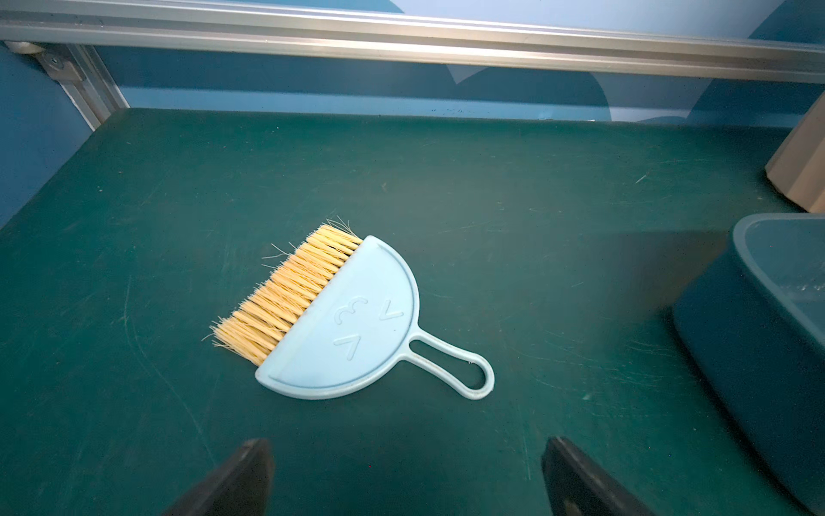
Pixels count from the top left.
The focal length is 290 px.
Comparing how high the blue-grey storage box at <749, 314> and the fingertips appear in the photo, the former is higher.
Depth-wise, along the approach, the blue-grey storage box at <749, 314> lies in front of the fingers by 5.9 cm.
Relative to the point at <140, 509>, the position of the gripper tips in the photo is higher.
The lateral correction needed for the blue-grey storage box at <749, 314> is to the right.
